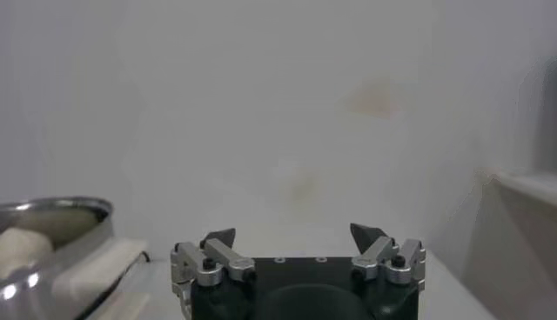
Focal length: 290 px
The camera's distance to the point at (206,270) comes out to 14.8 cm.
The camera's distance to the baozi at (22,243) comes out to 36.6 cm.
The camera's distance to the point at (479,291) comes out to 65.4 cm.
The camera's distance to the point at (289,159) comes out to 60.1 cm.
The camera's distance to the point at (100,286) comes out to 24.8 cm.
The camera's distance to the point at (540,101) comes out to 56.3 cm.
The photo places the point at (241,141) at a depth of 59.5 cm.
